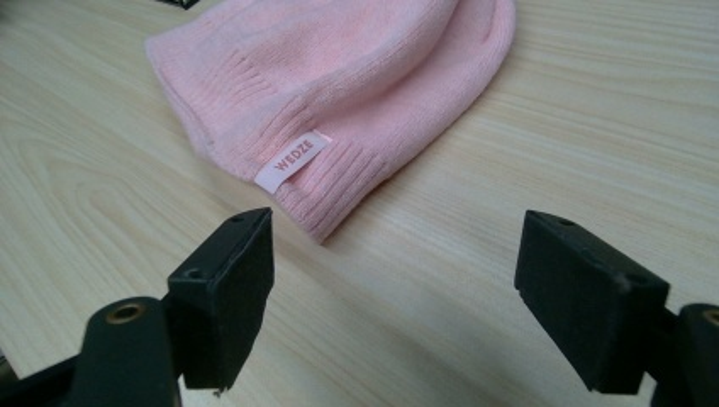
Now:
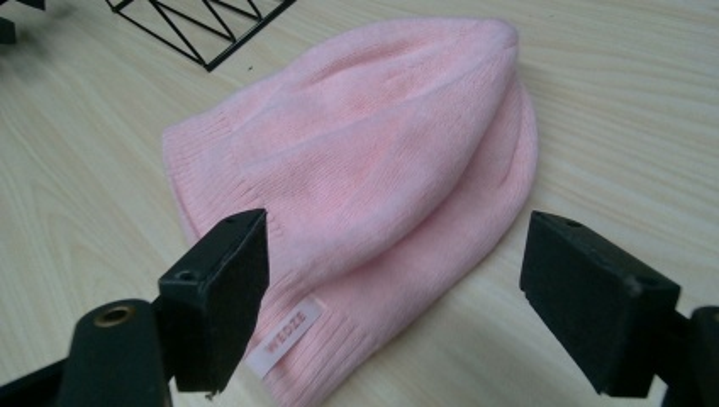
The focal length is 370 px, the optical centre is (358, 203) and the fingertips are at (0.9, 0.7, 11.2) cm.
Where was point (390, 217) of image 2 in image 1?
[388, 46]
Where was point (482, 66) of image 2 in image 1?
out of view
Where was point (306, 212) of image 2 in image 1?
[300, 79]
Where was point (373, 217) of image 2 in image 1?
[371, 52]
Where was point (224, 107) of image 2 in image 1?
[209, 14]
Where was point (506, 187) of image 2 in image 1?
[490, 39]
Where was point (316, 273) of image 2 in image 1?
[320, 99]
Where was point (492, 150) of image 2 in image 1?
[472, 9]
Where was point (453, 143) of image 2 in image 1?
out of view
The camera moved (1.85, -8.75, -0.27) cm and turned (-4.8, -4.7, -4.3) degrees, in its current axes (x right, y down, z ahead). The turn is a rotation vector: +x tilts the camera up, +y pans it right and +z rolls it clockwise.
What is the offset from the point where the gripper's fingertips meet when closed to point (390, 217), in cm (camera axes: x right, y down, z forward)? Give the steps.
Match in image 1: (388, 46)
Lens distortion: small
With the camera's turn undone = (388, 46) rotated by (4.8, 4.7, 4.3) degrees = (434, 10)
Shift in y = 10 - 217 = -207 px
Pixels from centre = 10 - 203 = -193 px
Depth = (focal length · move down - pixels from centre · move ahead) / shift = (370 · (-8.75) - (-193) · (-0.27)) / (-207) = (-3237.5 - 52.11) / (-207) = -3289.61 / (-207) = 15.9 cm
Right of the camera = (x - centre x) · depth / focal length = (390 - 358) · 15.9 / 370 = 1.4 cm
Down from the camera = (y - centre y) · depth / focal length = (217 - 203) · 15.9 / 370 = 0.6 cm
Offset = (right, down, depth) - fingertips = (1.4, 0.6, 15.9) - (0.9, 0.7, 11.2) = (0.5, -0.1, 4.7) cm
Is that point where the fingertips would close? no
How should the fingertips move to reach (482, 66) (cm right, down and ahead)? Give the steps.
Match in image 1: out of view, so can't triangulate
Depth by eye ≈ 17.8 cm
Right of the camera = (x - centre x) · depth / focal length = (482 - 358) · 17.8 / 370 = 6.0 cm
Down from the camera = (y - centre y) · depth / focal length = (66 - 203) · 17.8 / 370 = -6.6 cm
Offset = (right, down, depth) - fingertips = (6.0, -6.6, 17.8) - (0.9, 0.7, 11.2) = (5.1, -7.3, 6.6) cm
Is that point where the fingertips would close? no
